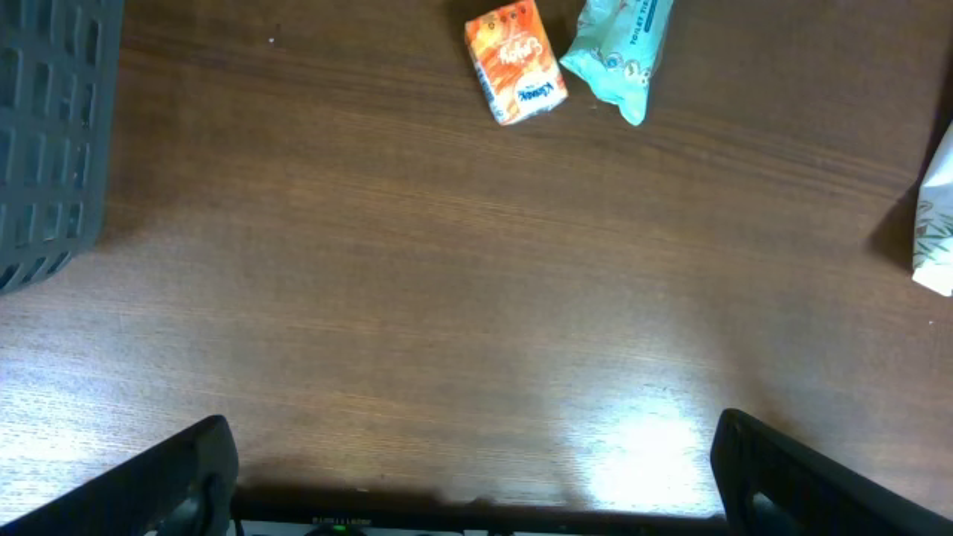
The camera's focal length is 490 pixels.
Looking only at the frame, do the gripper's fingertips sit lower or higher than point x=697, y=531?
higher

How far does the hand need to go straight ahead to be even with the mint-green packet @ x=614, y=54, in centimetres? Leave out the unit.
29.9

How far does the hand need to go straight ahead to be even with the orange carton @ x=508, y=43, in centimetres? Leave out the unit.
30.6

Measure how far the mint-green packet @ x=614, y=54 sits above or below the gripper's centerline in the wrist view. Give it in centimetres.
up 5.9

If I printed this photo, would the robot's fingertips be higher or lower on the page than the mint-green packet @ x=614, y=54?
lower

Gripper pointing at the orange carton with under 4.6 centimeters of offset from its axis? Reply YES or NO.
NO

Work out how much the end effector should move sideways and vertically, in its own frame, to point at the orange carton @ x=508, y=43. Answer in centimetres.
right 2.2 and up 6.5

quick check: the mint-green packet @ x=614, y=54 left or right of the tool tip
right

